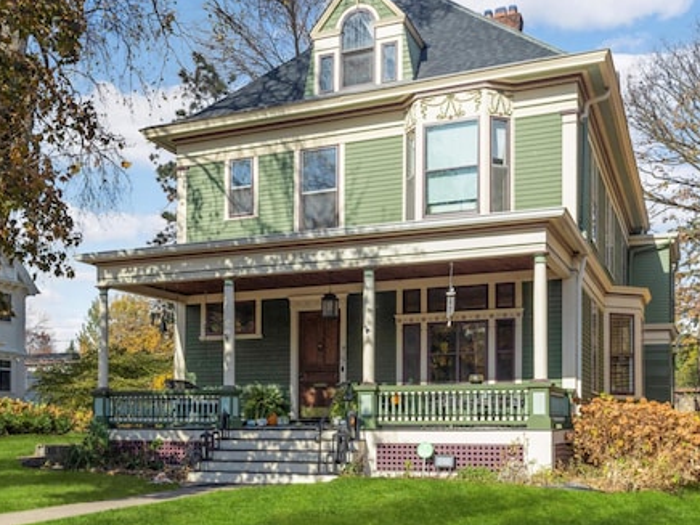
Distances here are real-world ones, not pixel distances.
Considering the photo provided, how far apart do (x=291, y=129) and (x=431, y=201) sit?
138 inches

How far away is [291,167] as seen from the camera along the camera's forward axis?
18512 millimetres

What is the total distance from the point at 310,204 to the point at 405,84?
299 cm

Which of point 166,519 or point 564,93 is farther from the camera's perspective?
point 564,93

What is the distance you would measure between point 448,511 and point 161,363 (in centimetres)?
2122

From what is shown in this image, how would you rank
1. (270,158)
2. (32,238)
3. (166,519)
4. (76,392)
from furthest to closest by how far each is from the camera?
(76,392)
(270,158)
(32,238)
(166,519)

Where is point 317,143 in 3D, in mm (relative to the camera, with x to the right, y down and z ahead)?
(-650, -2331, 18286)

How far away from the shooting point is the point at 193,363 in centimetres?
1913

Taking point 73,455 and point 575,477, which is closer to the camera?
point 575,477

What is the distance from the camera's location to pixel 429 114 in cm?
1681

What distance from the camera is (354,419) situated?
14673 millimetres

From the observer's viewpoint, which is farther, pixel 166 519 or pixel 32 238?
pixel 32 238

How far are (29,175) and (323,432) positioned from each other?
634 centimetres

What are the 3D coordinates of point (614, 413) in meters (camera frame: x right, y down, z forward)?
(3.80, 2.18, 13.63)

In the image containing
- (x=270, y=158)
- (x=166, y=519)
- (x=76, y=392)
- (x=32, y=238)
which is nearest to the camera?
(x=166, y=519)

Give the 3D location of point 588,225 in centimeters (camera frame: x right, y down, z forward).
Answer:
(442, -68, 1760)

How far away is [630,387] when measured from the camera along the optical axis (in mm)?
21184

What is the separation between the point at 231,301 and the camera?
16.2 meters

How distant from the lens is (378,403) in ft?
47.8

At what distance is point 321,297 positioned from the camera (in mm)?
18039

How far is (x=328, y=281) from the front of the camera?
58.0 ft

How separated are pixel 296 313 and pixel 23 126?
7.32m

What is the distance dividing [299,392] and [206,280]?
3.13m
